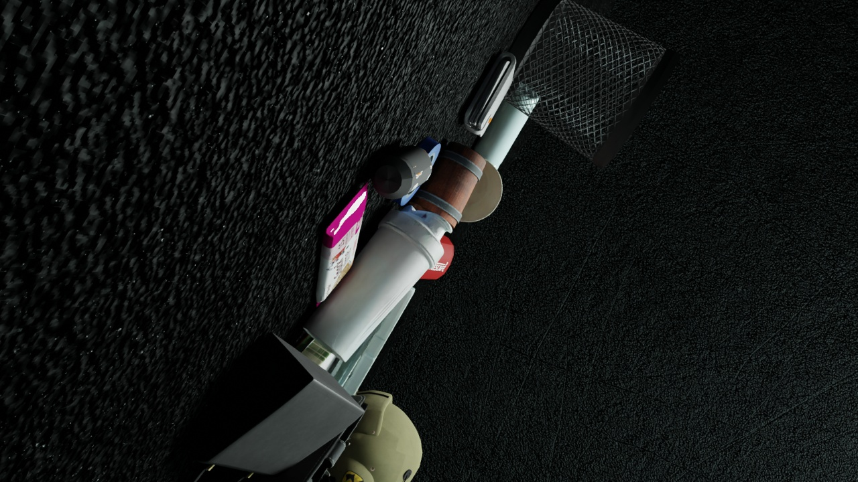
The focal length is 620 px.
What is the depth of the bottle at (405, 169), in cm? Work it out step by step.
Edge pixels: (376, 192), (427, 153)
Physical span across the view ≈ 6.9 cm
Span in pixels = √((427 − 376)² + (192 − 153)²) = 64 px
Depth = focal length × physical span / span in pixels = 620 × 6.9 / 64 = 66.8 cm
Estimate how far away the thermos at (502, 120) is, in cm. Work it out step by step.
Edge pixels: (531, 88), (485, 159)
Physical span across the view ≈ 17.1 cm
Span in pixels = √((531 − 485)² + (159 − 88)²) = 85 px
Depth = focal length × physical span / span in pixels = 620 × 17.1 / 85 = 124.7 cm
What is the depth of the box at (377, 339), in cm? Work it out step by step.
Edge pixels: (413, 287), (349, 394)
Physical span across the view ≈ 18.5 cm
Span in pixels = √((413 − 349)² + (394 − 287)²) = 125 px
Depth = focal length × physical span / span in pixels = 620 × 18.5 / 125 = 91.8 cm
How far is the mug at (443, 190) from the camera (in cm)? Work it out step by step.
Edge pixels: (467, 147), (434, 213)
Physical span across the view ≈ 11.5 cm
Span in pixels = √((467 − 434)² + (213 − 147)²) = 74 px
Depth = focal length × physical span / span in pixels = 620 × 11.5 / 74 = 96.4 cm
